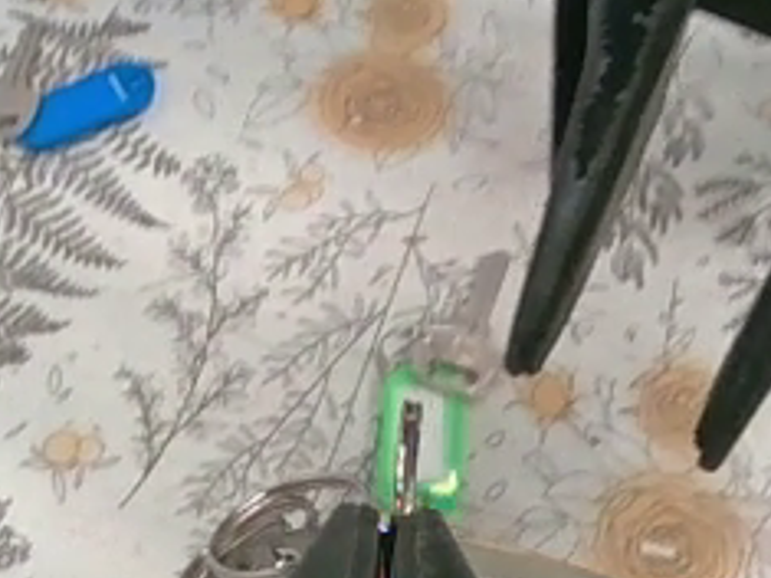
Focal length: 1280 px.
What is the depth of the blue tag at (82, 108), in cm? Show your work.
Real span ≈ 4.5 cm
Edge pixels: (21, 135), (151, 79)
Span in the image = √((151 − 21)² + (135 − 79)²) = 142 px
Depth = focal length × real span / span in the image = 1280 × 4.5 / 142 = 40.6 cm
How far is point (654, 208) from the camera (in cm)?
39.3
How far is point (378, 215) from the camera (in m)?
0.389
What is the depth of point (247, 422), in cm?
35.1
